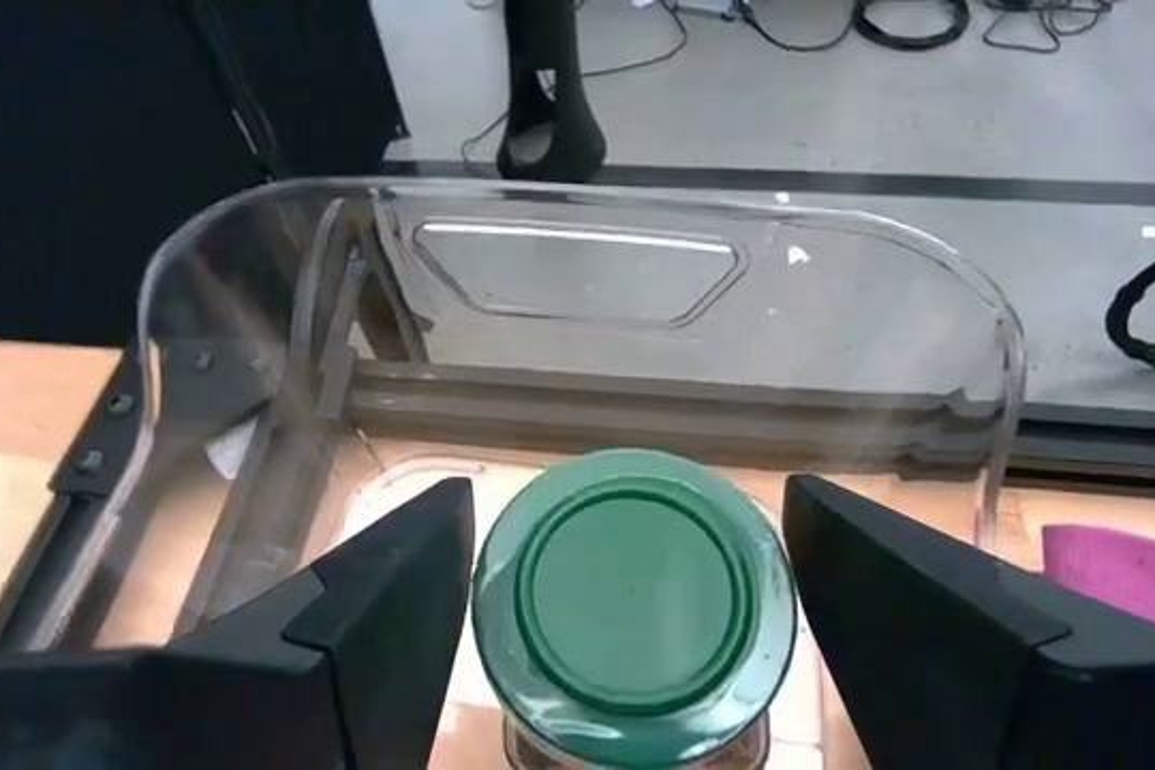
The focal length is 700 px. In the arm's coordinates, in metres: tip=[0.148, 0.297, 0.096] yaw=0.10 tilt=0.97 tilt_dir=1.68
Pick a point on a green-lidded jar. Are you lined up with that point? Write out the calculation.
Green-lidded jar: pixel (638, 599)
Where the gripper would land if lowered vertically: (619, 512)
Error right in the image ≈ 0.000 m
Error up in the image ≈ -0.020 m
Image right, in the arm's axes = (cos(yaw), sin(yaw)) = (cos(0.10), sin(0.10)) = (0.995, 0.100)
Image up, in the arm's axes = (-sin(yaw), cos(yaw)) = (-0.100, 0.995)
Move = error right * image right + error up * image up = 0.000 * (0.995, 0.100) + (-0.020) * (-0.100, 0.995) = (0.002, -0.020) m
New position = tip + move = (0.148, 0.297) + (0.002, -0.020) = (0.150, 0.277) m
Length of the move = sqrt(0.002^2 + (-0.020)^2) = 0.02010 m
Lined up (within 0.02 m)? 0.02010 >= 0.02, so no
